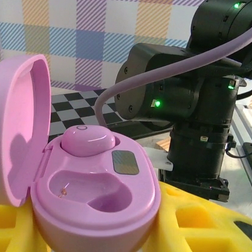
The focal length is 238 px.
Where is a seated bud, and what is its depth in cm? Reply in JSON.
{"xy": [87, 139], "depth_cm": 9.0}
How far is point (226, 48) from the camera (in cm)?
16.1
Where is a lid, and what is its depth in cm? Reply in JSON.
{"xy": [4, 128], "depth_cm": 6.2}
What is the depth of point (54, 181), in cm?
7.7
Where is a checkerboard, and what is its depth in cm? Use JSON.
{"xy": [76, 110], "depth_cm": 51.8}
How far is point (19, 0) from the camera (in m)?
0.720
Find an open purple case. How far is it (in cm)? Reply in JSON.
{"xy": [104, 219], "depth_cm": 6.5}
